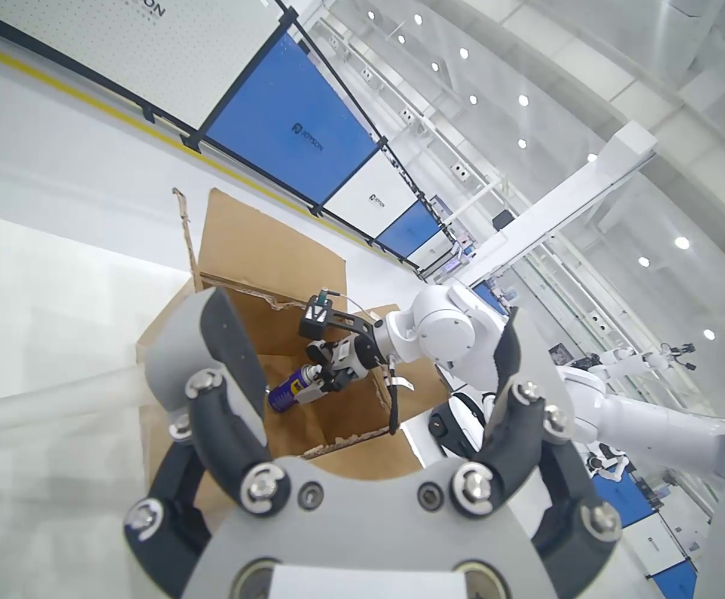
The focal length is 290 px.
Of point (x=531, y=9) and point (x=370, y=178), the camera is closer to point (x=370, y=178).
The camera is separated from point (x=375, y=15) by 17.3 ft.
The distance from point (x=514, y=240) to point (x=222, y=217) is 18.6 ft.
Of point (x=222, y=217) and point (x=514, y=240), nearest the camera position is point (x=222, y=217).
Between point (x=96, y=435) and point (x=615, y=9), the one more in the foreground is point (x=96, y=435).
